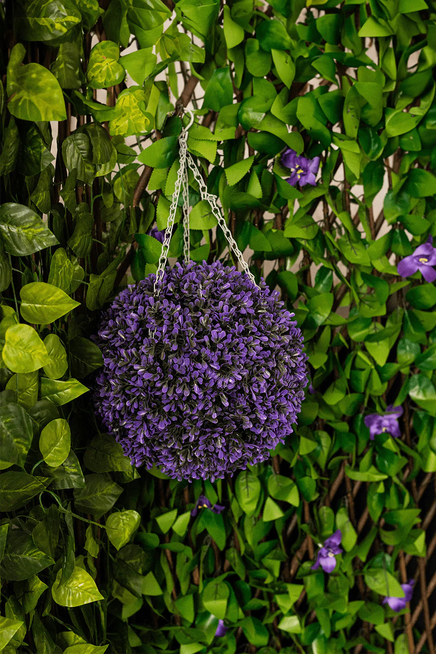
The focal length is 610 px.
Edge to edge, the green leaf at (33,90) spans 2.3 in.
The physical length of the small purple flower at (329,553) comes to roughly 2.9 in.
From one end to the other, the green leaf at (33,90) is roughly 3.3 in.
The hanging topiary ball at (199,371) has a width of 10.2 in.
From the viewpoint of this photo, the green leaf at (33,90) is 25.4 in away.
